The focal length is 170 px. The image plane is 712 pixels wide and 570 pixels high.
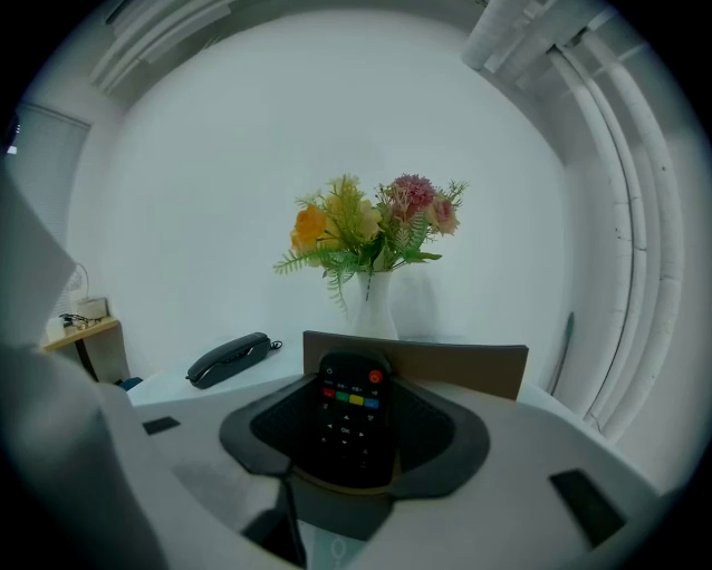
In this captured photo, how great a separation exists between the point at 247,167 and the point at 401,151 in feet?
1.560

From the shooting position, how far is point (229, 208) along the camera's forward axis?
1.421 feet

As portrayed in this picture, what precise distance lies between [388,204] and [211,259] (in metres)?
0.570

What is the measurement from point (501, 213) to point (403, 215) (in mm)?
499

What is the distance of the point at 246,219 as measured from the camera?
438 mm

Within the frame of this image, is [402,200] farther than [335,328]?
No

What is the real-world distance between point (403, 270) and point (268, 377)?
41.3 cm

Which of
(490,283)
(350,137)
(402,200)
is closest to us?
(402,200)

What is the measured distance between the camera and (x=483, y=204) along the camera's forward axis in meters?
0.432

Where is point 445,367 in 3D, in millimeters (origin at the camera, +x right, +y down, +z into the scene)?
(55, 50, 90)

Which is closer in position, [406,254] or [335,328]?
[406,254]

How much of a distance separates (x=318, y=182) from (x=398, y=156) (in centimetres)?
24.5

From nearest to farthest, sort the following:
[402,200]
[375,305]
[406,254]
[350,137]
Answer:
1. [402,200]
2. [406,254]
3. [375,305]
4. [350,137]

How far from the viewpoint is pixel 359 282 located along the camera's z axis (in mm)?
244

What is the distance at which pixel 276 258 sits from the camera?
1.476 ft

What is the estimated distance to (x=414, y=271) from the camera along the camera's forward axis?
0.457m

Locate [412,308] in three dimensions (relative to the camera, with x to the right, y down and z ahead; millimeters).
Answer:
(161, 67, 465)

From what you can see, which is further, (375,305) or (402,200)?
(375,305)

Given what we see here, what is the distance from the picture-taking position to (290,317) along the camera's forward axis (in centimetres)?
46.3

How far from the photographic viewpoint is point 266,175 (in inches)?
16.65

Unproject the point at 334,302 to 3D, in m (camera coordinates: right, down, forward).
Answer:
(-0.059, 0.049, 0.455)

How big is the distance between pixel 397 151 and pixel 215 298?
734mm

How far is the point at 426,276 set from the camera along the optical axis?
45.8cm
